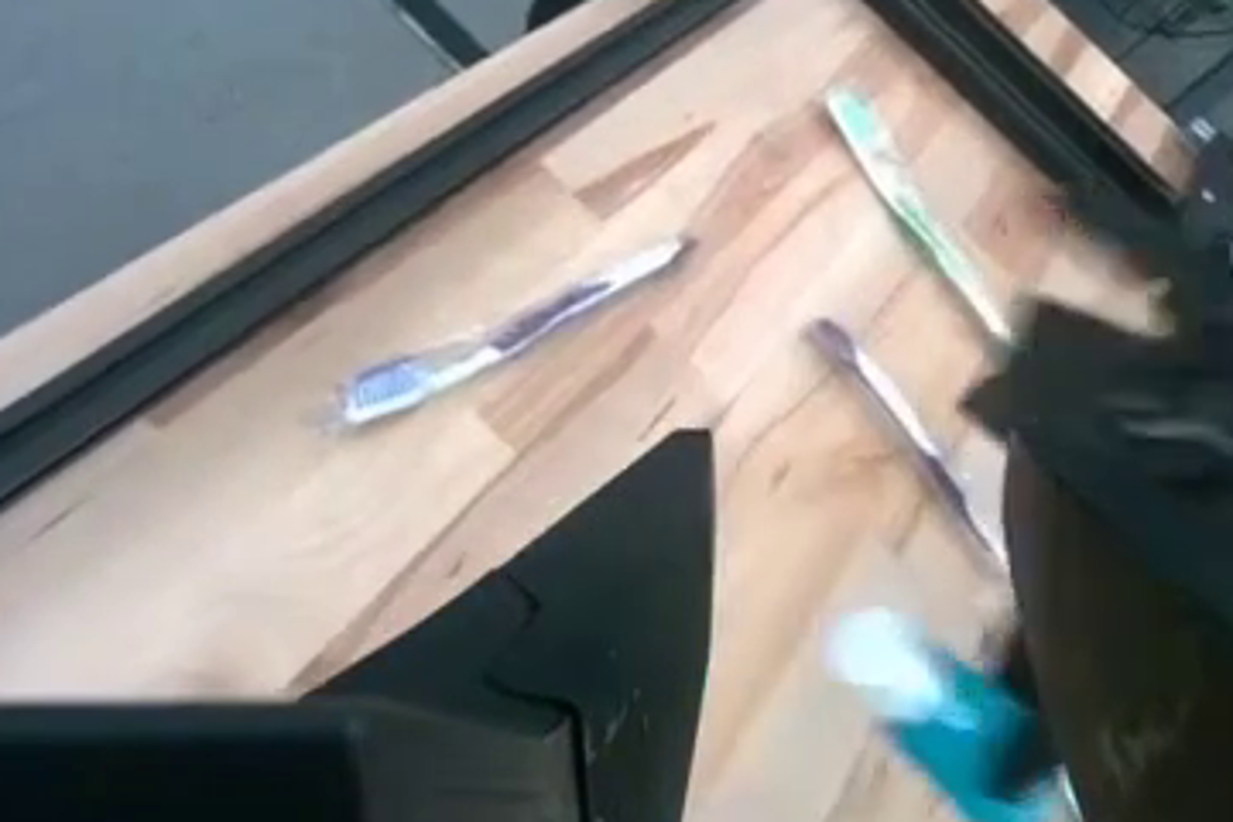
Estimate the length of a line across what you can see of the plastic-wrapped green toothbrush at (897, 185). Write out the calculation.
True span ~ 17.1 cm
Opposite edges: (835, 90), (997, 339)
Span in the image = sqrt((997 - 835)**2 + (339 - 90)**2) = 297 px
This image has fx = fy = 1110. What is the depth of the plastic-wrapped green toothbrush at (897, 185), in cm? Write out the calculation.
Depth = focal length * true span / span in the image = 1110 * 17.1 / 297 = 63.9 cm
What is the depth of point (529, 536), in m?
0.405
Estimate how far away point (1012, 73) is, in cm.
74.2
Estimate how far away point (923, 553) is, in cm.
49.8
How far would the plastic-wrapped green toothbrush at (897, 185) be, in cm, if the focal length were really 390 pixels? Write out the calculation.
Depth = focal length * true span / span in the image = 390 * 17.1 / 297 = 22.5 cm
